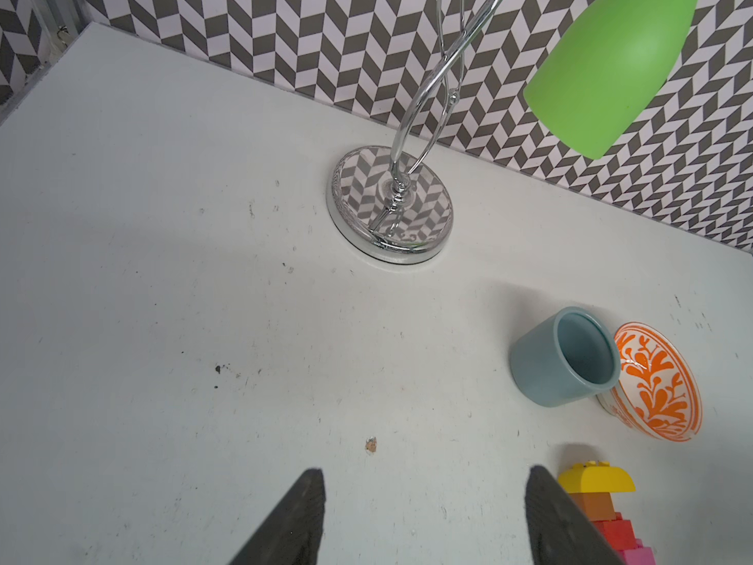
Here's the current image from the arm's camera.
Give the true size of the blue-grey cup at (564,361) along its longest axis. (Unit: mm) I'd put the blue-grey cup at (564,361) at 98 mm.
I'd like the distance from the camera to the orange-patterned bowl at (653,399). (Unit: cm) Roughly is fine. About 39 cm.
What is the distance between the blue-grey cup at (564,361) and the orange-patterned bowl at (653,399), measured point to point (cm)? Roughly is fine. ~17 cm
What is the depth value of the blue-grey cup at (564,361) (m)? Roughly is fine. The blue-grey cup at (564,361) sits about 0.30 m away.
